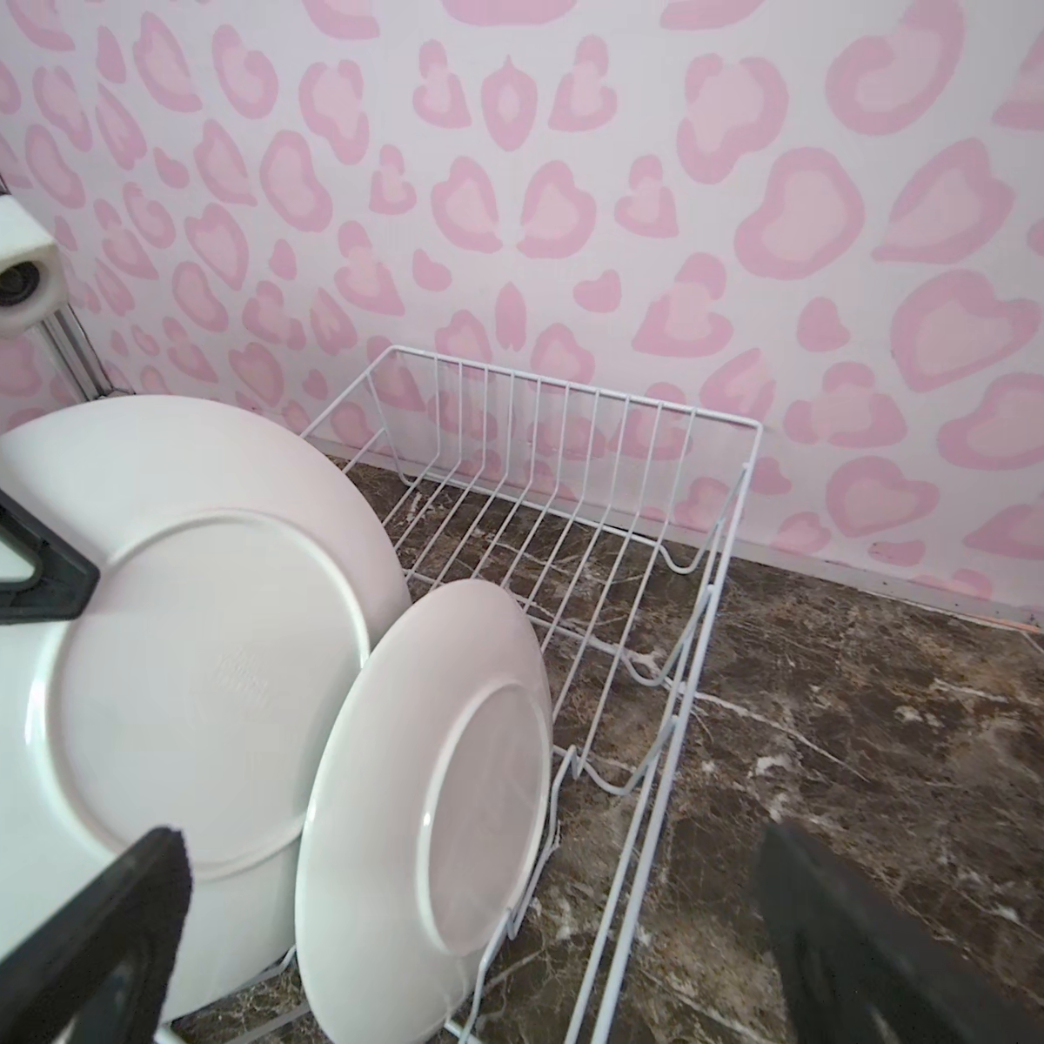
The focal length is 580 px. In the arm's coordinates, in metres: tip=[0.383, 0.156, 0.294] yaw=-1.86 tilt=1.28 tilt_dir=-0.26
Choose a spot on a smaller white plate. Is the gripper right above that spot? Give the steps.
Smaller white plate: pixel (425, 795)
Spot straight below the gripper: below the picture
Offset right in the picture ≈ -0.027 m
Offset up in the picture ≈ 0.061 m
Picture right, in the arm's axes = (cos(yaw), sin(yaw)) = (cos(-1.86), sin(-1.86)) = (-0.285, -0.958)
Picture up, in the arm's axes = (-sin(yaw), cos(yaw)) = (0.958, -0.285)
Move = offset right × picture right + offset up × picture up = -0.027 × (-0.285, -0.958) + 0.061 × (0.958, -0.285) = (0.066, 0.008) m
Goal = tip + move = (0.383, 0.156) + (0.066, 0.008) = (0.449, 0.164) m
Distance to move = √(0.066² + 0.008²) = 0.066 m
Lined up (within 0.02 m)? 0.066 ≥ 0.02, so no
